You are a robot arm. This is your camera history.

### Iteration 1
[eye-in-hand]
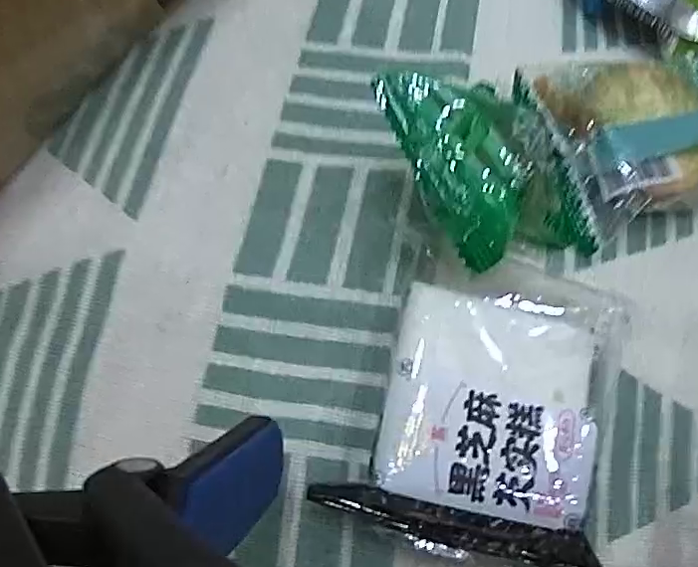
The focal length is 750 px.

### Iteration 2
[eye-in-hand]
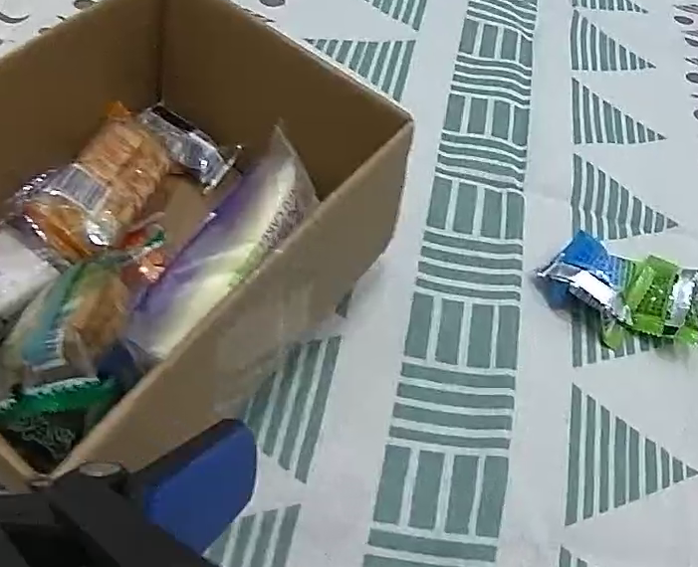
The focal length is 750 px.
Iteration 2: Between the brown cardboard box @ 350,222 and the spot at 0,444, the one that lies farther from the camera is the brown cardboard box @ 350,222.
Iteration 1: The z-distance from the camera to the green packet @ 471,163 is 16.8 centimeters.
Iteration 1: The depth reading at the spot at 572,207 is 19.5 centimeters.
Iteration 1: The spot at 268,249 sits 19.8 centimeters from the camera.
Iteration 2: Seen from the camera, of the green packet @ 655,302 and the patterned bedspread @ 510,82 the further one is the patterned bedspread.
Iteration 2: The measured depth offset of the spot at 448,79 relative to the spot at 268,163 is 14.9 centimeters.
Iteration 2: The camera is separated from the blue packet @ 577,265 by 36.1 centimeters.
